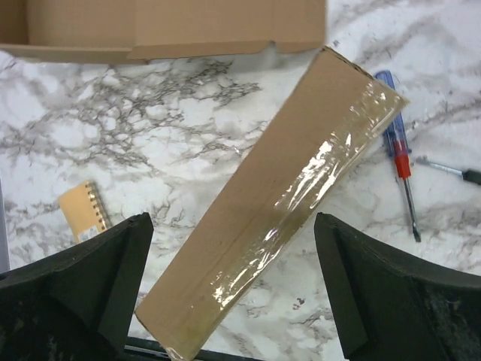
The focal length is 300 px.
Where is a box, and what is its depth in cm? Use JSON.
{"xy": [338, 109], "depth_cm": 18.4}
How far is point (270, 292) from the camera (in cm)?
40.4
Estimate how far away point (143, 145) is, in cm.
45.8
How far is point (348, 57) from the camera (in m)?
0.35
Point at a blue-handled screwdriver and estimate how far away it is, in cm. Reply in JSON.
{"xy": [394, 135], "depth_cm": 32.3}
